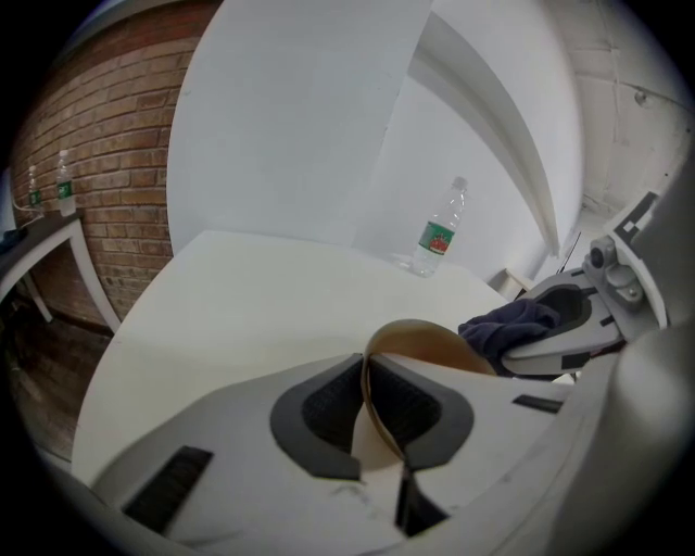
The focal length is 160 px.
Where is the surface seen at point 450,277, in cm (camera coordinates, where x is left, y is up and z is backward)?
(-29.0, -1.1, -46.1)

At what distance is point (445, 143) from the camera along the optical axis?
0.394 metres

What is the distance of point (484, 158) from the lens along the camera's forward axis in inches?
19.07

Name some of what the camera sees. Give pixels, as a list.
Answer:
- brick wall [99, 184]
- clear plastic water bottle [441, 229]

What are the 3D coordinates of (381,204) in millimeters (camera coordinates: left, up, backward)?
(-67, 177, -396)

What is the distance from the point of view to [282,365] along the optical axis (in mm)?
128

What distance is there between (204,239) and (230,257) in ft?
0.290

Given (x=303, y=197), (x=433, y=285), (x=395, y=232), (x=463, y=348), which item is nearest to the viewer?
(x=463, y=348)

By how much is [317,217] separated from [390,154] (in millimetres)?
239

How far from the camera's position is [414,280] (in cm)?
36.8

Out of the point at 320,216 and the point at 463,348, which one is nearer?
the point at 463,348

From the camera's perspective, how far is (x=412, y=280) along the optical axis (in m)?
0.365

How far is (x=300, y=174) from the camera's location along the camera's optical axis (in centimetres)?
27.3

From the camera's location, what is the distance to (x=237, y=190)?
9.70 inches

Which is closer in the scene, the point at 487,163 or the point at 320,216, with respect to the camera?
the point at 320,216

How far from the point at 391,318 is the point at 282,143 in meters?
0.350

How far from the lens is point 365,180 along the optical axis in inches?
12.68

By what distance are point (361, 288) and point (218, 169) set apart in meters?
0.339
